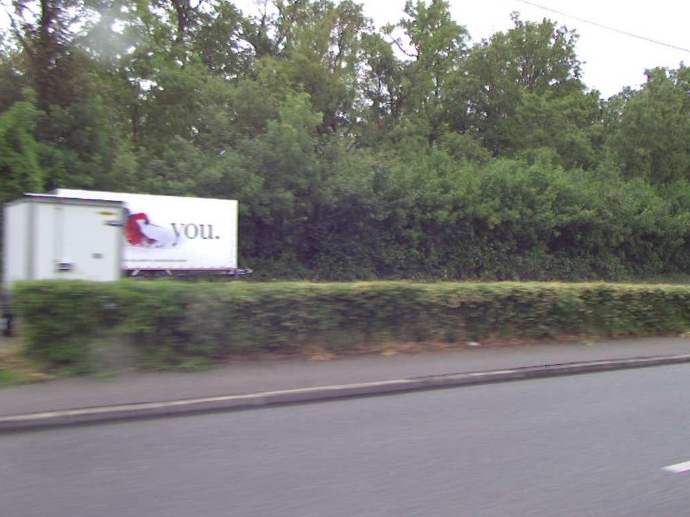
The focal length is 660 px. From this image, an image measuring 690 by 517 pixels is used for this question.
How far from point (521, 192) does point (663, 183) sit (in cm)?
2408

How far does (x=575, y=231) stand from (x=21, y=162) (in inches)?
1188

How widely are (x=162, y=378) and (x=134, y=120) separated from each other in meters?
26.4

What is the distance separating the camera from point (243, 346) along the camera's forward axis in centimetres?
859

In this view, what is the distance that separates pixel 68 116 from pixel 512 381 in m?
19.3

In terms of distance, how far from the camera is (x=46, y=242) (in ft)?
30.2

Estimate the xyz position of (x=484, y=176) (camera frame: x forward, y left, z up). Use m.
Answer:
(35.05, -7.18, 4.08)

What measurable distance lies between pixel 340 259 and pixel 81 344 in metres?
23.3

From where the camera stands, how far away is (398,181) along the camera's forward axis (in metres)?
31.2

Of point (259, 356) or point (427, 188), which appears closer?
point (259, 356)

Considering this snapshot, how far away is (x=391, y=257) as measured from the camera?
32293 mm

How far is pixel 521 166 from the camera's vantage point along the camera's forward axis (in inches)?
1502

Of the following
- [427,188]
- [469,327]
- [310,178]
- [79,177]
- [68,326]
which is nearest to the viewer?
[68,326]

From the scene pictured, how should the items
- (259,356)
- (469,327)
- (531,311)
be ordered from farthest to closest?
(531,311), (469,327), (259,356)

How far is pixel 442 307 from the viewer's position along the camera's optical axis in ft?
34.8

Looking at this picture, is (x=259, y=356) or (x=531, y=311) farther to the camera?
(x=531, y=311)

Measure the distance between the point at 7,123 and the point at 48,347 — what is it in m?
13.8

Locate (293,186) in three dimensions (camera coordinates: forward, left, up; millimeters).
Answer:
(28104, 2205, 2927)

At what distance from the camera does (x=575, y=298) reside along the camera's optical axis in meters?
12.2

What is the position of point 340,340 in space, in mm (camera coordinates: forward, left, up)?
(9408, 72, -1126)

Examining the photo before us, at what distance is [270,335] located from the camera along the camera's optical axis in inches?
345

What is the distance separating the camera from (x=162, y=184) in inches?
1024

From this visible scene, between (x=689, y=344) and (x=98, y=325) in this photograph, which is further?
(x=689, y=344)
